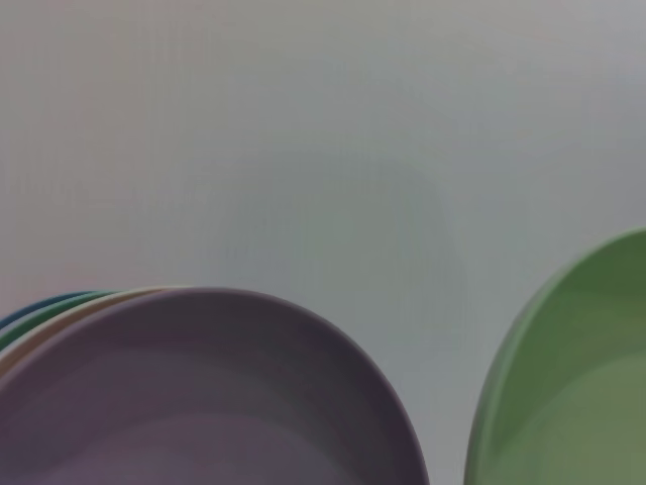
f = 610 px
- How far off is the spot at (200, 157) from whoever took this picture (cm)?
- The depth is 44.6 cm.
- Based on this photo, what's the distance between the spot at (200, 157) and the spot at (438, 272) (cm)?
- About 20.5 cm.
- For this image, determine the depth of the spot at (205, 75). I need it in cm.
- It's about 45.1 cm away.
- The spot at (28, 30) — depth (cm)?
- It's roughly 41.3 cm from the lens.
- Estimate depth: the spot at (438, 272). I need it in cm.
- Its depth is about 49.0 cm.
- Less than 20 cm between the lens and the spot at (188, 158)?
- no
